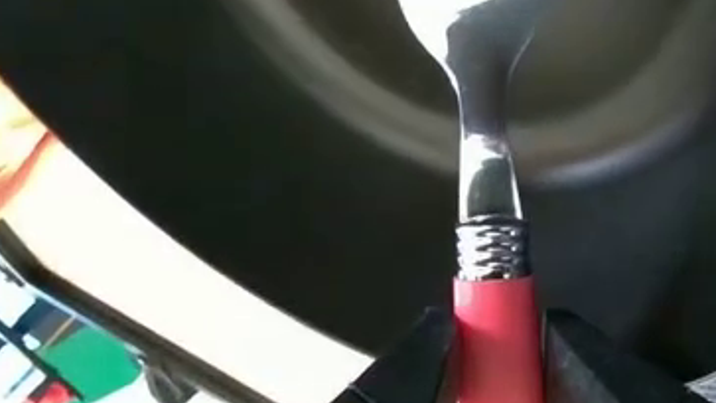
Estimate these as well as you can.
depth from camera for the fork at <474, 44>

0.101 m

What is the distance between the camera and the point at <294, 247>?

0.166 m

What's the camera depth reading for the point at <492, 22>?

0.100 m

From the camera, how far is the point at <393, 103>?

0.171 m

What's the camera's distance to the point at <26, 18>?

0.146 m

